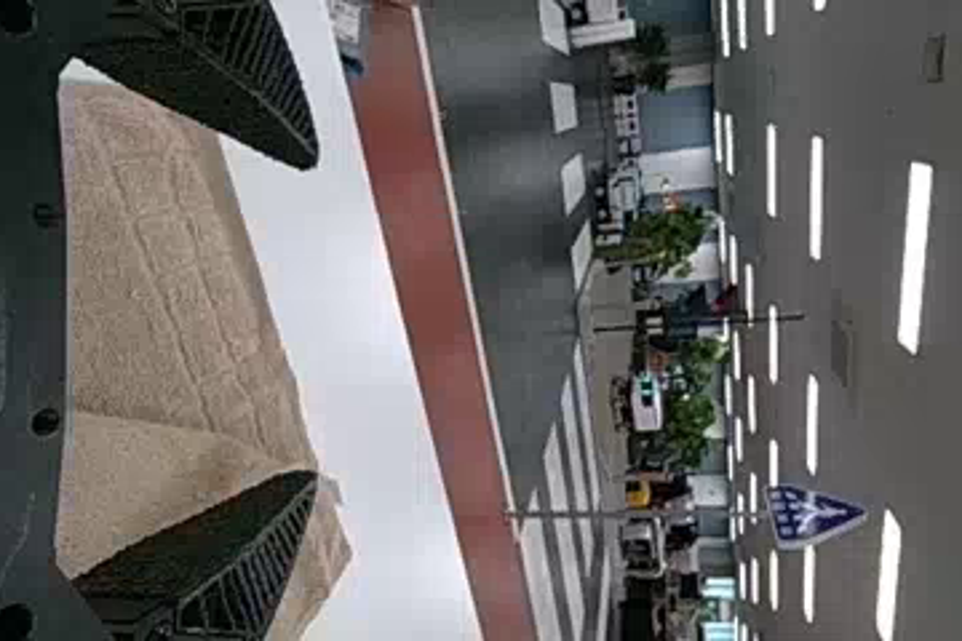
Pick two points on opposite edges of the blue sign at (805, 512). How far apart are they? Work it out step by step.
Real size ≈ 41.9 cm
Edge pixels: (774, 520), (847, 502)
Apparent size = sqrt((847 - 774)^2 + (520 - 502)^2) = 75 px
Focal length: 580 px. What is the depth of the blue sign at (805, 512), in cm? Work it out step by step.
Depth = focal length * real size / apparent size = 580 * 41.9 / 75 = 324.0 cm
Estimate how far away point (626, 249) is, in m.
8.94
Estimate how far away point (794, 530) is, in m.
3.03
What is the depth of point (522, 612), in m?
3.94
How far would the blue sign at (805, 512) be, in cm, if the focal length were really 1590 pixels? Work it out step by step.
Depth = focal length * real size / apparent size = 1590 * 41.9 / 75 = 888.3 cm
